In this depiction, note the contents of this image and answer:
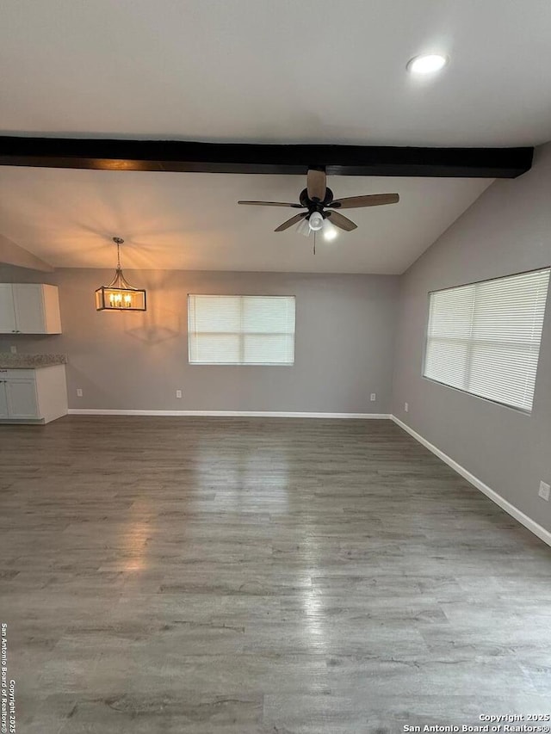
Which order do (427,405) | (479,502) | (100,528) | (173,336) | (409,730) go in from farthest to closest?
(173,336)
(427,405)
(479,502)
(100,528)
(409,730)

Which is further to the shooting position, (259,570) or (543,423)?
(543,423)

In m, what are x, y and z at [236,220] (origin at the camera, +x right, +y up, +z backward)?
(-0.47, 1.74, -3.77)

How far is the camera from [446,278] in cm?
386

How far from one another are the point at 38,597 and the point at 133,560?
1.67ft

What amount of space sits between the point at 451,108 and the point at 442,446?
3293 millimetres

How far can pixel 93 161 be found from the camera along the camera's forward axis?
8.75 ft

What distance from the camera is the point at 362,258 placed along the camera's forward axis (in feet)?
15.4

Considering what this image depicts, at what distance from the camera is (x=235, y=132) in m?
2.42

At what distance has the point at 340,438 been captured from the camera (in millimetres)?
4492

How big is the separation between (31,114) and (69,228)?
6.20 ft

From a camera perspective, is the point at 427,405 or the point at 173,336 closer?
the point at 427,405

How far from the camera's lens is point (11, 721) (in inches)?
49.2

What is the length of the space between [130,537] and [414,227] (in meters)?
4.30

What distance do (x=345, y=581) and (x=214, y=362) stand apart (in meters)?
4.03

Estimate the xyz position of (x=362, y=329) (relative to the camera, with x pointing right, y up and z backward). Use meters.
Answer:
(1.45, 0.62, -5.31)

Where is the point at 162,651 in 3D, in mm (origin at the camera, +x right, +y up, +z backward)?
(-541, -1362, -1516)

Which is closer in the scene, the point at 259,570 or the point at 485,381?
the point at 259,570

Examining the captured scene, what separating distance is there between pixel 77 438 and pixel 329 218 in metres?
4.22

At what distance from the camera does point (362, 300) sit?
17.3 feet

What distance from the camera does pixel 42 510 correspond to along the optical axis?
2.64 m

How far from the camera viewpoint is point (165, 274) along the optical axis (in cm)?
522

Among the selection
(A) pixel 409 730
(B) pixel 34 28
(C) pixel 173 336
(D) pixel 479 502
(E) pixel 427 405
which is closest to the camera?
(A) pixel 409 730
